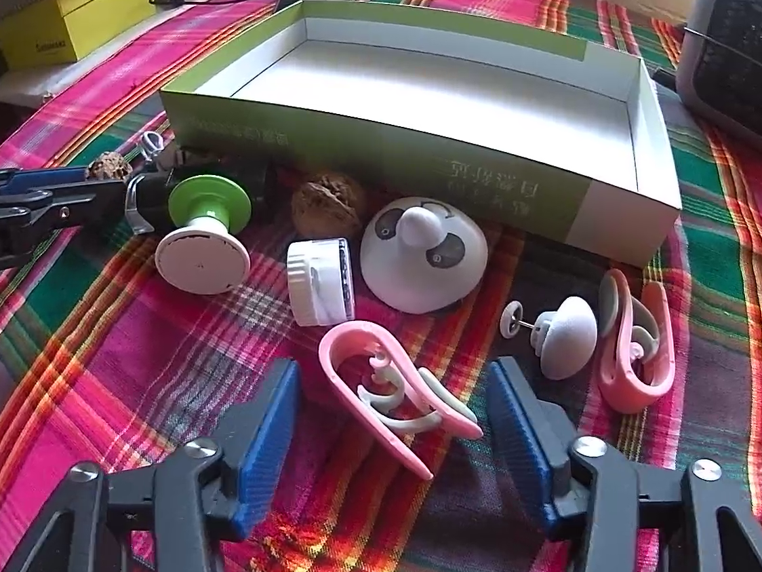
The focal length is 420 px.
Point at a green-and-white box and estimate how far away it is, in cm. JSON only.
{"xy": [542, 131], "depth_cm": 20.4}
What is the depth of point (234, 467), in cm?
6.9
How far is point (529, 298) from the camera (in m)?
0.14
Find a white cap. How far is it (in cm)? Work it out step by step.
Position in the image: (319, 267)
Endpoints: (288, 286), (351, 280)
Size in pixels = sqrt((351 - 288)^2 + (286 - 280)^2) = 63 px
Actual size: about 1.9 cm
Depth = focal length * actual size / size in pixels = 420 * 1.9 / 63 = 12.7 cm
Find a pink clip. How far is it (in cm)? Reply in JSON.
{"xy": [357, 337], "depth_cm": 11.7}
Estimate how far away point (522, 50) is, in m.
0.23
